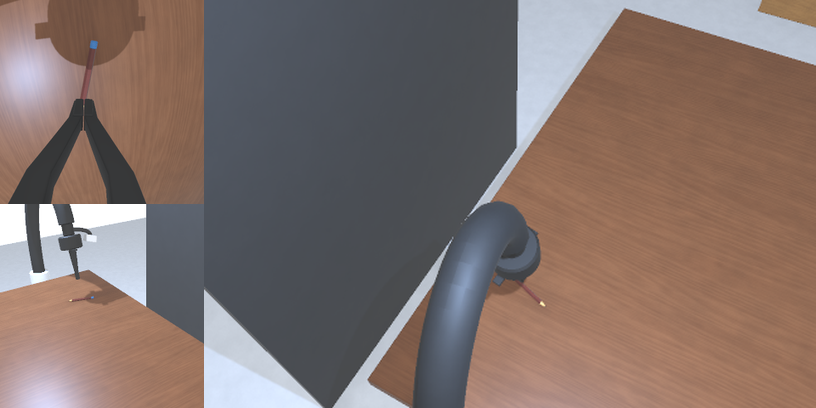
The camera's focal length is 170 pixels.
When you look at this photo, can you tell me which of the two, pixel x=83, y=5 or pixel x=135, y=71, is positioned farther away from the camera that took it?
A) pixel x=135, y=71
B) pixel x=83, y=5
-> A
The pencil at pixel x=88, y=69 is how far from the camera?
A) 20cm
B) 11cm
-> A
What's the distance from my viewpoint to pixel x=6, y=24?
A) 23cm
B) 15cm
-> B
Pixel x=203, y=84 and pixel x=150, y=47: which one is nearer to the camera?
A) pixel x=150, y=47
B) pixel x=203, y=84
-> A
From where this photo was taken, how far away is pixel x=85, y=170?
A) 29cm
B) 14cm
-> A
I'd like to know the distance between pixel x=141, y=98 and the pencil at pixel x=88, y=69.
A) 10cm
B) 4cm
-> A
Say the depth of pixel x=141, y=98.
A) 46cm
B) 85cm
C) 25cm
-> C
